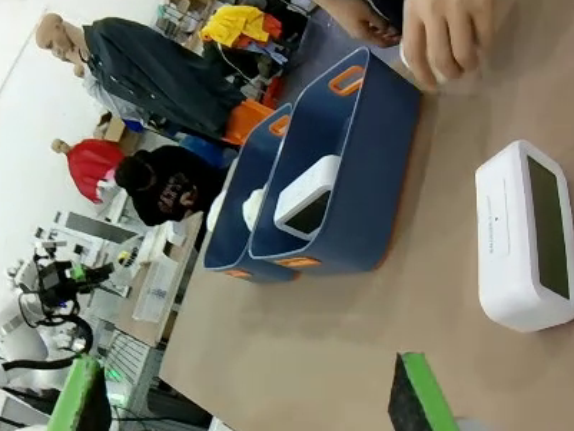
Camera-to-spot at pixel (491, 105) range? 520 mm.
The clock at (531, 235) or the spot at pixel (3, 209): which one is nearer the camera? The clock at (531, 235).
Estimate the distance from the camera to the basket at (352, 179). 565 mm.
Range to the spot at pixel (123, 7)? 4669 mm.
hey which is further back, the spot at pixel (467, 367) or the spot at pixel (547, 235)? The spot at pixel (467, 367).
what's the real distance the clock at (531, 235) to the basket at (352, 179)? 258 mm.
